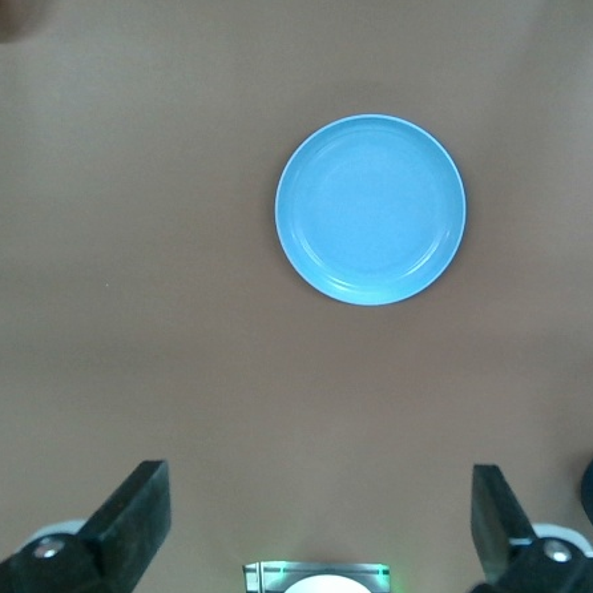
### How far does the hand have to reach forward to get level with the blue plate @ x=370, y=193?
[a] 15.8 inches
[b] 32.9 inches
a

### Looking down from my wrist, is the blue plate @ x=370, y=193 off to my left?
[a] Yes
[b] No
b

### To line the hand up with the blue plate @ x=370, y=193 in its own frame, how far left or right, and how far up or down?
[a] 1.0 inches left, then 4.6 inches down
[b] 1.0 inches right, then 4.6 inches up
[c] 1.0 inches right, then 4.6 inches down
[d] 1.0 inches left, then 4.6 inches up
b

